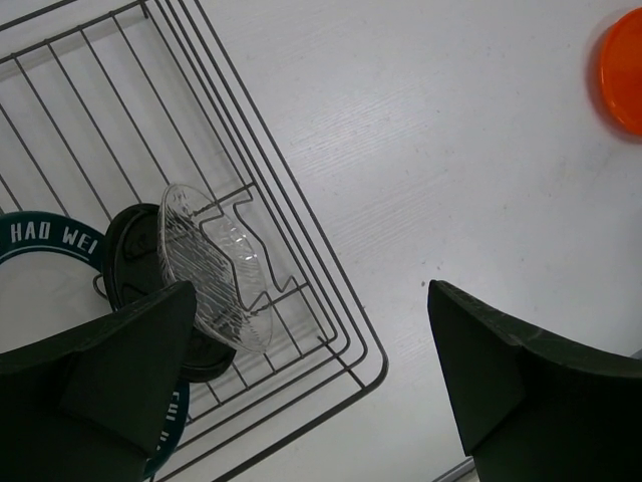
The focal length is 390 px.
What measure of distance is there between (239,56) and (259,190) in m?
0.133

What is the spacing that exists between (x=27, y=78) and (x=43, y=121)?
1.48 inches

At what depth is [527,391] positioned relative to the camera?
0.077 m

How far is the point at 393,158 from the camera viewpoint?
0.416 m

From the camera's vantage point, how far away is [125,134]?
0.369 meters

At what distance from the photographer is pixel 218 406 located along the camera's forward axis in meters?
0.387

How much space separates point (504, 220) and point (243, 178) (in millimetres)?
290

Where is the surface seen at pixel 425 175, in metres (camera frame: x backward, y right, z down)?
(-0.423, 0.110, -0.077)

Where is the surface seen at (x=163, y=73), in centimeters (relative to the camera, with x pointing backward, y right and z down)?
(-37.4, -15.5, -16.6)

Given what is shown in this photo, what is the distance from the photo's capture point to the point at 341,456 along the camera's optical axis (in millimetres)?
418

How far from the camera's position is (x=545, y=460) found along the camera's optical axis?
7.4 cm

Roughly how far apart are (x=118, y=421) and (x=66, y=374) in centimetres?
2.6

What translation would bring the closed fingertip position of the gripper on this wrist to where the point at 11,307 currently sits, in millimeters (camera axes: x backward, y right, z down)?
(-95, -191, 22)

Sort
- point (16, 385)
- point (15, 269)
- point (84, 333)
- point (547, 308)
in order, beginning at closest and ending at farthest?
point (16, 385) → point (84, 333) → point (15, 269) → point (547, 308)

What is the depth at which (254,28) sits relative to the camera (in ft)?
1.272

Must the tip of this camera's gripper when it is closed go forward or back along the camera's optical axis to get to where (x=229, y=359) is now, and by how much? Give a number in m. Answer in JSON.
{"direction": "forward", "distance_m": 0.180}

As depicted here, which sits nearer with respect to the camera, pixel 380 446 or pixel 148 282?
pixel 148 282

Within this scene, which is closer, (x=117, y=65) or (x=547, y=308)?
(x=117, y=65)

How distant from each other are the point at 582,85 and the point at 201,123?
0.432 meters

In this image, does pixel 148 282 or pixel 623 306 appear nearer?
pixel 148 282

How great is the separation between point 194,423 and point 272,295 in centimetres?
14.8

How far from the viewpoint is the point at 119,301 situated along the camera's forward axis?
255 mm

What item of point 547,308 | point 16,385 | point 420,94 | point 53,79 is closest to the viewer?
point 16,385

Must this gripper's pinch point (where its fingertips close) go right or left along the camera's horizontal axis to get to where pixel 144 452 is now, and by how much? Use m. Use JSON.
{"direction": "left", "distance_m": 0.045}

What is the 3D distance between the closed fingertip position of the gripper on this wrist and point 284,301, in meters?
0.258

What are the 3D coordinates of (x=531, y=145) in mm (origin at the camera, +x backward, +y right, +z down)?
(-443, 236, -115)

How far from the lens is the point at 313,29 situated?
0.398 metres
